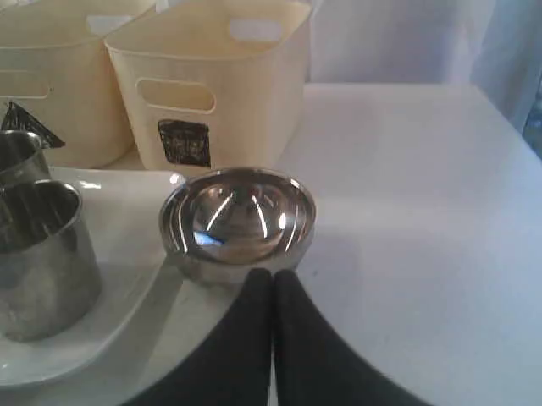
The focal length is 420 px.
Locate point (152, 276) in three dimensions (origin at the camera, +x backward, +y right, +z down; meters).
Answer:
(-0.339, -0.094, 0.073)

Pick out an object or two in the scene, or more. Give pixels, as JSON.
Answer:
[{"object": "steel bowl", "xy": [238, 221]}]

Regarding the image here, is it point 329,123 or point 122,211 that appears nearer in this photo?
point 122,211

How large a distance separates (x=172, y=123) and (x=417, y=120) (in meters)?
0.370

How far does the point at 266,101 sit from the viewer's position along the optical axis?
0.399m

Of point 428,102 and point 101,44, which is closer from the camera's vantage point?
point 101,44

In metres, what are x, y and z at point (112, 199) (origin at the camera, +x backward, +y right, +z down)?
(-0.431, -0.161, 0.014)

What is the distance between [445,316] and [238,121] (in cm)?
22.6

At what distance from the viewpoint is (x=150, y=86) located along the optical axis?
14.53 inches

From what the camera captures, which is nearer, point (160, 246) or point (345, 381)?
point (345, 381)

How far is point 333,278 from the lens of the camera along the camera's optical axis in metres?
0.335

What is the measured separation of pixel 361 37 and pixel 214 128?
1.517 feet

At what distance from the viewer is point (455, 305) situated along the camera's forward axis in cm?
30.9

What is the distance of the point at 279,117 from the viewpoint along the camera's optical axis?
18.29 inches

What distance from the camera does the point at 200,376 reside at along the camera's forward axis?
0.066 m

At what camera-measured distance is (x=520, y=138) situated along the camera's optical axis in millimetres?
538

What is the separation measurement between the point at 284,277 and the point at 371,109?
569 millimetres

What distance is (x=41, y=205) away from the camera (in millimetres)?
294
